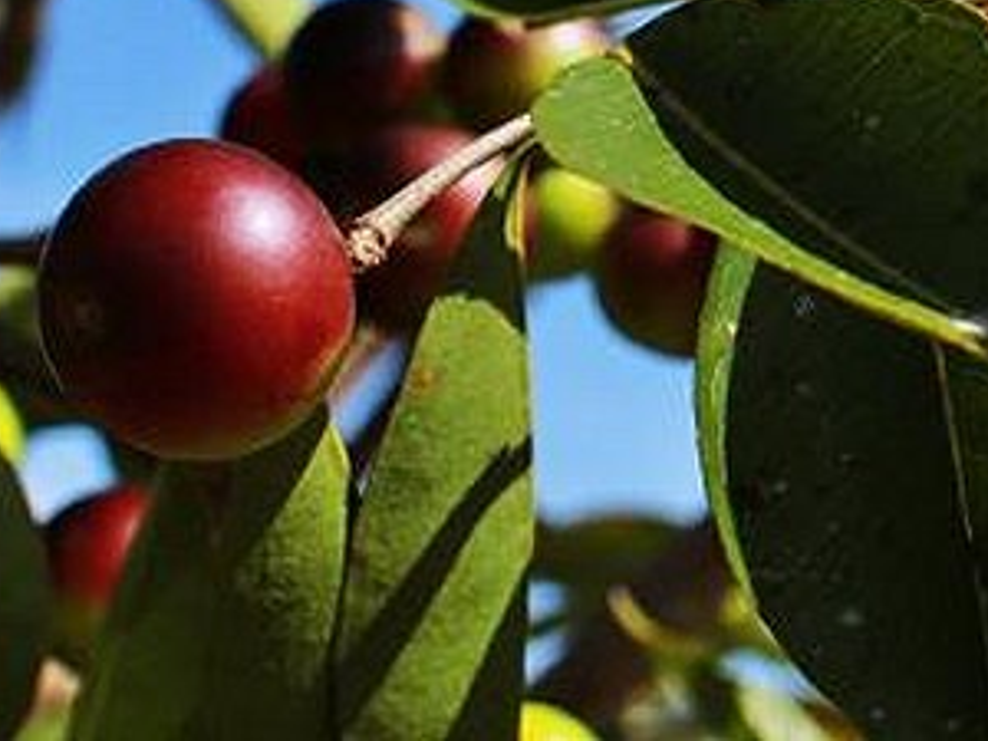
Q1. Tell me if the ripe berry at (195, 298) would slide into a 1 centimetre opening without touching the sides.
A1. no

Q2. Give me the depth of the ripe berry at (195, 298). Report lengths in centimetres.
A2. 33.9

